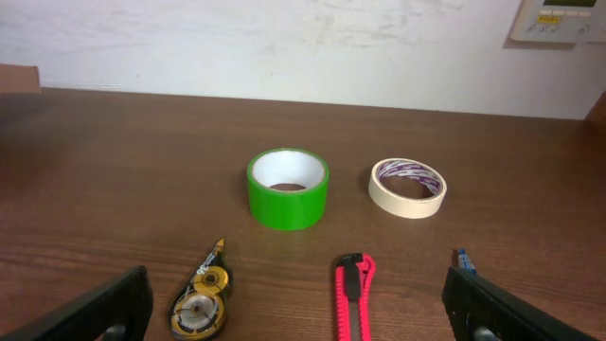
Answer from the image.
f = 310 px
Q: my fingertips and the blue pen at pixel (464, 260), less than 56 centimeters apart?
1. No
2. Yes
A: 2. Yes
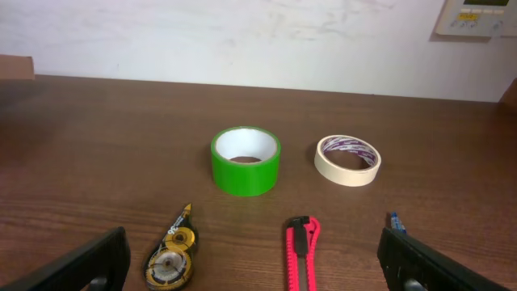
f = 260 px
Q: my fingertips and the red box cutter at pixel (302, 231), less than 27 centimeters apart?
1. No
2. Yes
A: 2. Yes
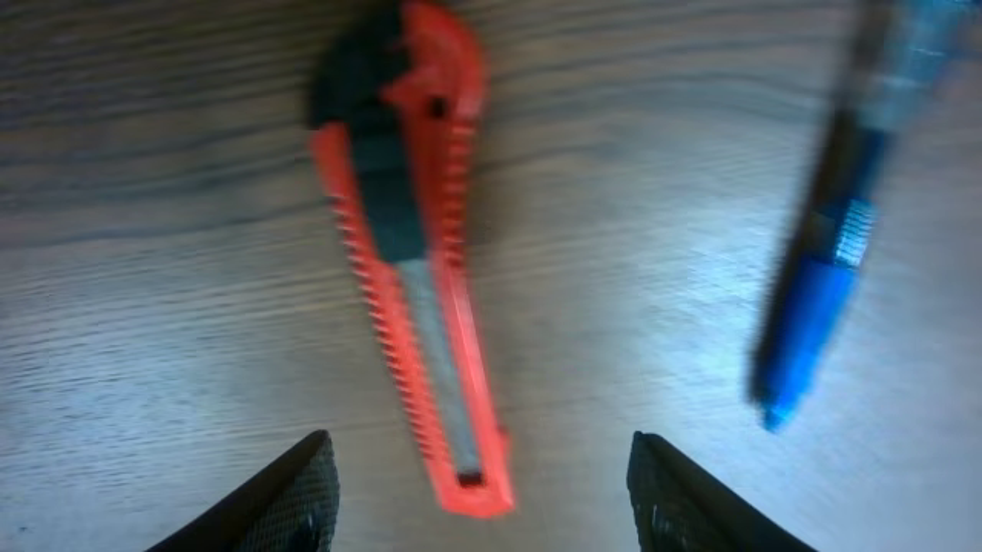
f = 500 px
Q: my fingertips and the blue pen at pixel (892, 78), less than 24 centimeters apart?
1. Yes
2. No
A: 1. Yes
